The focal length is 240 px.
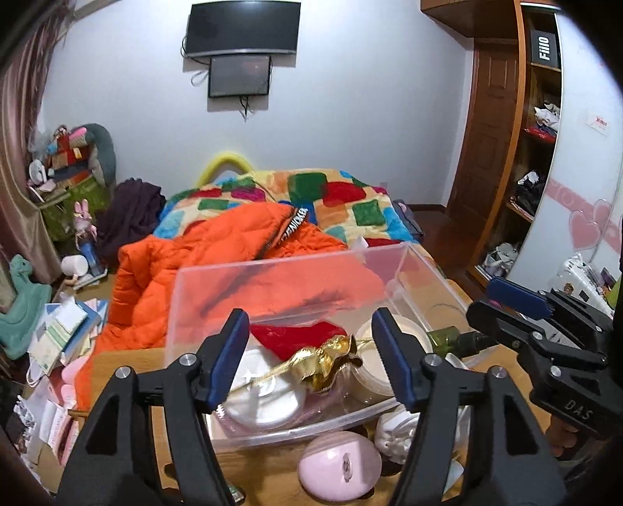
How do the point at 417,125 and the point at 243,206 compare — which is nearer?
the point at 243,206

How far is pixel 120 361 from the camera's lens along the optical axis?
0.177 meters

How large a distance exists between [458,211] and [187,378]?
8.510ft

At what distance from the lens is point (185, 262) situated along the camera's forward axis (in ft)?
0.977

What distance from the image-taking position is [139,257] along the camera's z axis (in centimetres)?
32.5

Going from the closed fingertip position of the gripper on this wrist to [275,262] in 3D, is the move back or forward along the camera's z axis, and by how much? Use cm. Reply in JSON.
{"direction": "forward", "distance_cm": 9.5}

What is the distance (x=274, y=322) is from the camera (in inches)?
9.98

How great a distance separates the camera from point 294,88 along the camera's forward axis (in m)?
1.360

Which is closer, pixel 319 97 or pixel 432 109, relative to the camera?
pixel 319 97

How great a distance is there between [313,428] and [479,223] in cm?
237.2

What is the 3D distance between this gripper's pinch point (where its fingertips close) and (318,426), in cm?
6.8

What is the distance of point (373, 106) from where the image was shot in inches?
61.81

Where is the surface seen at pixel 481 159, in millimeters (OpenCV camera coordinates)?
(1569, -855, 1677)

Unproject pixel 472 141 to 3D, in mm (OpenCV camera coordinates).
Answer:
(1536, -1047, 1725)

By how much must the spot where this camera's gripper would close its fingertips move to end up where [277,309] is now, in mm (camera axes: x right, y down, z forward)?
(-38, 30, 131)

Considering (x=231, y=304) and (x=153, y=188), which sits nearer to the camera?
(x=231, y=304)

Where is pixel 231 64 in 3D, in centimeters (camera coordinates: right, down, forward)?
(-50.3, -116.7, 109.4)

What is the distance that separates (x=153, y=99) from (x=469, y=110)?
104.33 inches

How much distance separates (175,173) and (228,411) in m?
1.727

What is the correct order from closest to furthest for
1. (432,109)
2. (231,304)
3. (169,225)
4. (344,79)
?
(231,304), (169,225), (344,79), (432,109)

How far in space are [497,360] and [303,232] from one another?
0.371m

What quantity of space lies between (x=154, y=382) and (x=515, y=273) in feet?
5.263

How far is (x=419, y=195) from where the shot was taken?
7.273ft

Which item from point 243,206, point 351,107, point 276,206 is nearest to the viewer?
point 243,206

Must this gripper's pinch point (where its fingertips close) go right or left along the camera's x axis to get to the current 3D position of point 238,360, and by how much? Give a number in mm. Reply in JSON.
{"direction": "left", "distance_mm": 32}

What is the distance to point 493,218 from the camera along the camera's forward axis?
44.94 inches

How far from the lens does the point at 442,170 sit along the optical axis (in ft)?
6.898
